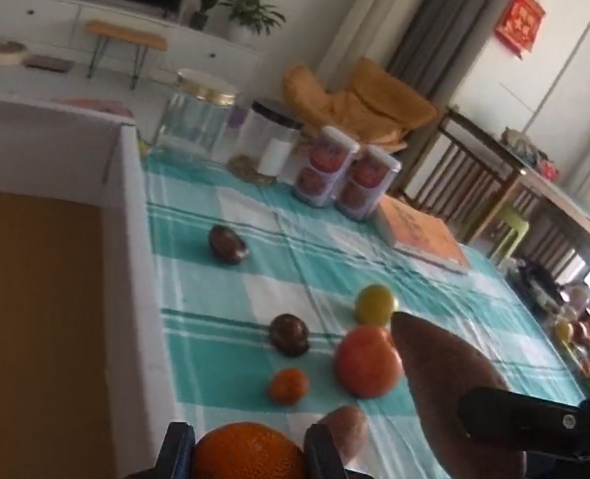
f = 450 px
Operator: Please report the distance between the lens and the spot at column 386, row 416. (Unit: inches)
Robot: around 15.6 in
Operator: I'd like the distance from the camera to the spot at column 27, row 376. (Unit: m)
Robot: around 0.243 m
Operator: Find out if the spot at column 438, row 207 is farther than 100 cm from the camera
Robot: yes
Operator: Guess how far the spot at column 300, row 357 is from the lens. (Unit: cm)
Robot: around 40.5 cm
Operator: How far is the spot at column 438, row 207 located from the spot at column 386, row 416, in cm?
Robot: around 229.4 cm
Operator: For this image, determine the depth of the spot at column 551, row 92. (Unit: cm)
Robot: around 270.7 cm
